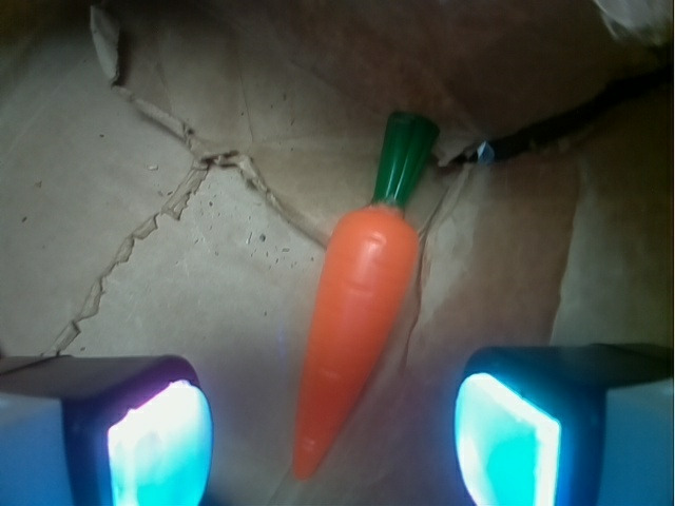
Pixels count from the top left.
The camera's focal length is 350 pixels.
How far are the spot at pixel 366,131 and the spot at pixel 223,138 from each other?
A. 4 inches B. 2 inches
B
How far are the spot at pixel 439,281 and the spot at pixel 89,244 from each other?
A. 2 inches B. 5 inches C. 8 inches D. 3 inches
B
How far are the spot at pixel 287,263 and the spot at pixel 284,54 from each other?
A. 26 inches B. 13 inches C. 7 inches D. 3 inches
D
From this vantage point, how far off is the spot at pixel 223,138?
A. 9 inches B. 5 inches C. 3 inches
B
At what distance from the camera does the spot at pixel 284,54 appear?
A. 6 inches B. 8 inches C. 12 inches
A
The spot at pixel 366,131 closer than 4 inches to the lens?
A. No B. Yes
A
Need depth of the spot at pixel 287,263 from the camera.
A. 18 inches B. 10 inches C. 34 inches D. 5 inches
D
